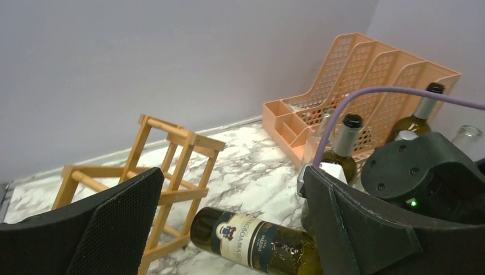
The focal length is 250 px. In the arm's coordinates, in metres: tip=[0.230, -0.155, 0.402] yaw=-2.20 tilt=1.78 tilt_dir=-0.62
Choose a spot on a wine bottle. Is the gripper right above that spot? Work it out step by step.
Wine bottle: at (337, 156)
Going straight down, the gripper lands: below the image
Offset right in the image: about 0.169 m
Offset up in the image: about 0.203 m
Image right, in the arm's axes = (cos(yaw), sin(yaw)) = (cos(-2.20), sin(-2.20)) = (-0.589, -0.808)
Image up, in the arm's axes = (-sin(yaw), cos(yaw)) = (0.808, -0.589)
Move = offset right * image right + offset up * image up = 0.169 * (-0.589, -0.808) + 0.203 * (0.808, -0.589) = (0.064, -0.256) m
Goal = tip + move = (0.230, -0.155) + (0.064, -0.256) = (0.294, -0.411) m
Distance to move = sqrt(0.064^2 + (-0.256)^2) = 0.264 m
Lined up (within 0.02 m)? 0.264 >= 0.02, so no
